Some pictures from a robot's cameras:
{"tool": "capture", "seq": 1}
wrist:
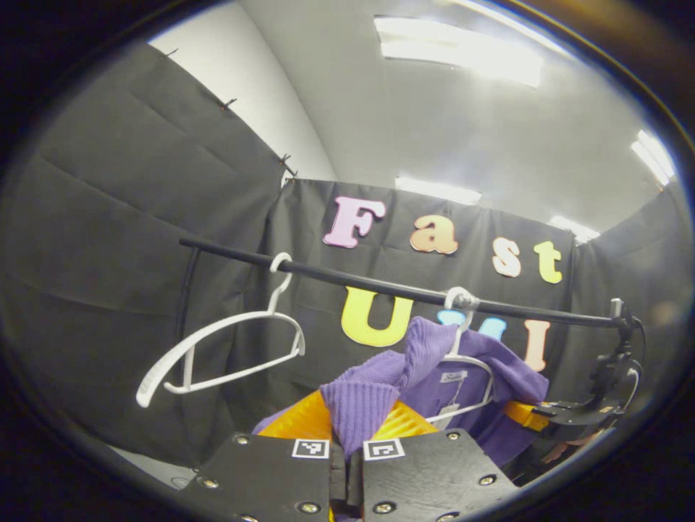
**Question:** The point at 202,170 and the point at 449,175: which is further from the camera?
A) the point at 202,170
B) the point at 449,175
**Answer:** B

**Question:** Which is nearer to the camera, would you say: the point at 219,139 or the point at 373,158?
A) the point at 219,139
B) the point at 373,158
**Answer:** A

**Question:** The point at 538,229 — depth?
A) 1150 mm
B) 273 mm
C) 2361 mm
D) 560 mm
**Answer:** A

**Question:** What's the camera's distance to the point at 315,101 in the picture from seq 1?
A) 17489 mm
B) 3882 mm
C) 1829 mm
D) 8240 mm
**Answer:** C

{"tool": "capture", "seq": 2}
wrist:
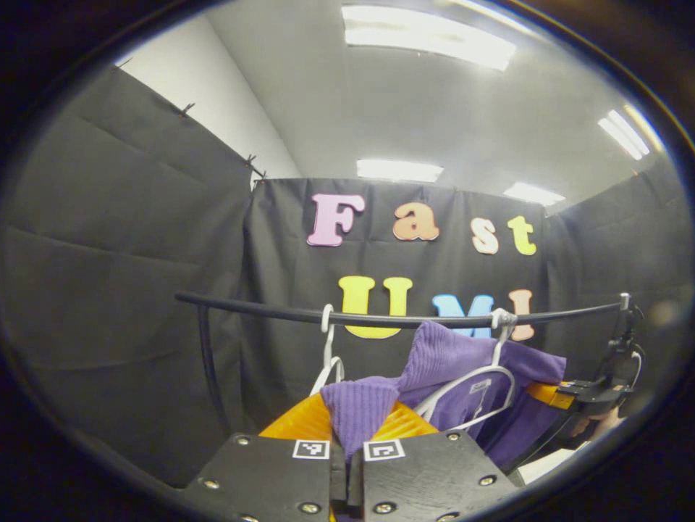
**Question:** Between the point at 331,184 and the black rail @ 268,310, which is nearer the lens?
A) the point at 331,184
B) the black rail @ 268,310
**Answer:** B

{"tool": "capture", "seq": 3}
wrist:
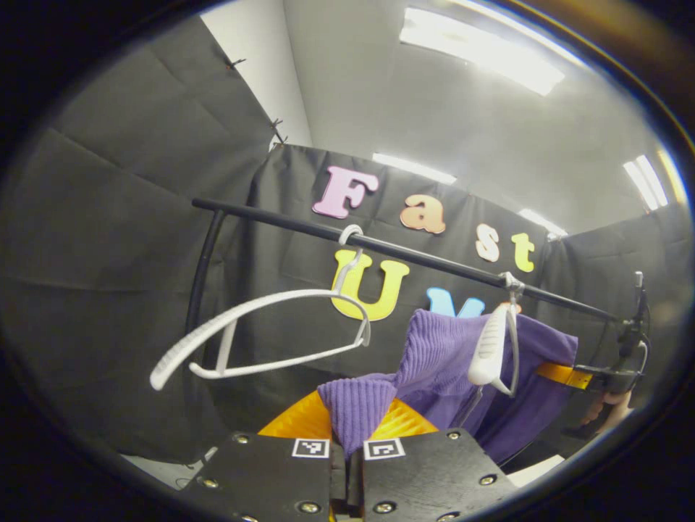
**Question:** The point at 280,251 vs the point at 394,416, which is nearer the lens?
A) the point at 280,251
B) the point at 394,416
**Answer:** B

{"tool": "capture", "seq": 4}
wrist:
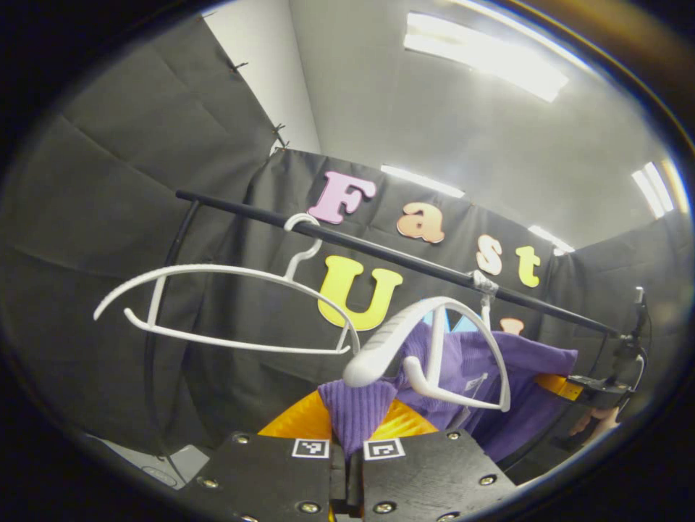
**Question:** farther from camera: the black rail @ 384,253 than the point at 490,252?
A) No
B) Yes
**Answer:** A

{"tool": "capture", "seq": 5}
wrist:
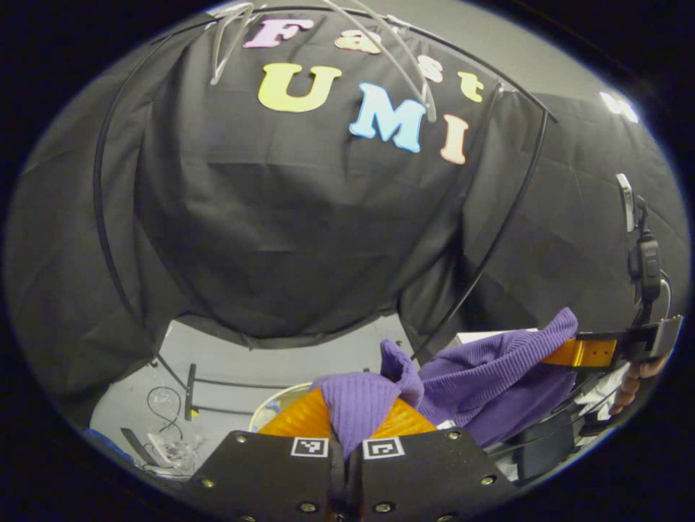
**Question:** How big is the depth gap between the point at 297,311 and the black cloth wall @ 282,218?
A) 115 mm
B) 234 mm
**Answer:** B

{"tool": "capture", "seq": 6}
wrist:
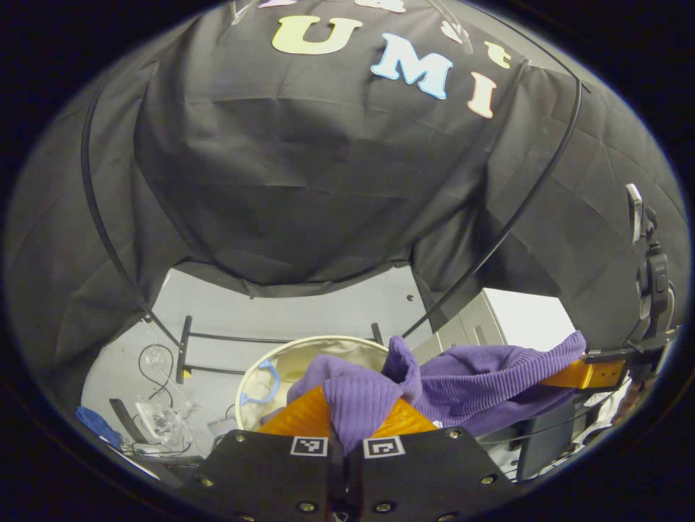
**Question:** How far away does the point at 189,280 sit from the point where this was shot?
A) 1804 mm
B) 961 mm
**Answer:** B

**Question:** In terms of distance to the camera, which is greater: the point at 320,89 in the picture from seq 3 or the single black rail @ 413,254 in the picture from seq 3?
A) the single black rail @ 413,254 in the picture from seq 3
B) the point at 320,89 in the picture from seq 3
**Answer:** B

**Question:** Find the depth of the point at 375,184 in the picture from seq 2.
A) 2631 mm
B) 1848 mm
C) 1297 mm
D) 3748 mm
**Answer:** C

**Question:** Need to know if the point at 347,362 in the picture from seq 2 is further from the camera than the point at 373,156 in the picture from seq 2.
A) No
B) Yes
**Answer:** A

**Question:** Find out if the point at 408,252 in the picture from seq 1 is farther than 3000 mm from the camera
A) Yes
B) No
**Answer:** B

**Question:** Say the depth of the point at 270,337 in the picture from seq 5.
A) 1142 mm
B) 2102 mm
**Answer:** A

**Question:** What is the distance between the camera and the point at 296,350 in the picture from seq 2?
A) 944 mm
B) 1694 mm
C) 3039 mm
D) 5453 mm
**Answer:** A

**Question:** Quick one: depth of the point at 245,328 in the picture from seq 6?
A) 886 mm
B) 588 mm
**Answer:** A

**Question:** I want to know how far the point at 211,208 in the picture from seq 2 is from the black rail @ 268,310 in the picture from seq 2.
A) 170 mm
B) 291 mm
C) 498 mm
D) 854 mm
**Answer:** D

